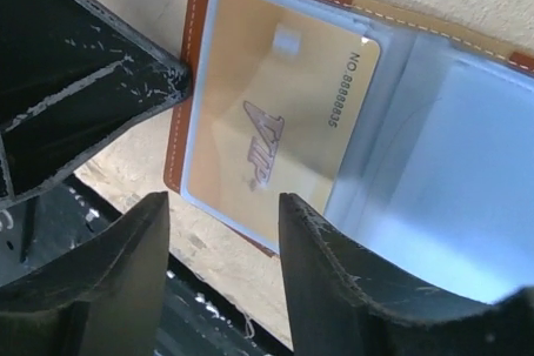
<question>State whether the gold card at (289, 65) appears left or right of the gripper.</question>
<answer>right</answer>
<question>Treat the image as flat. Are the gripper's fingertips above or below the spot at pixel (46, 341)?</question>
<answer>above</answer>
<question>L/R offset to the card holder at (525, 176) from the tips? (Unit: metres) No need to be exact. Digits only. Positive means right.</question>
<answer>0.08</answer>
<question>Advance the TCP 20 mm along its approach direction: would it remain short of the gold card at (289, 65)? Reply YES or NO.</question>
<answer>YES</answer>
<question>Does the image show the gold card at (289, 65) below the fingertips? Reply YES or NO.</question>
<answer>NO</answer>
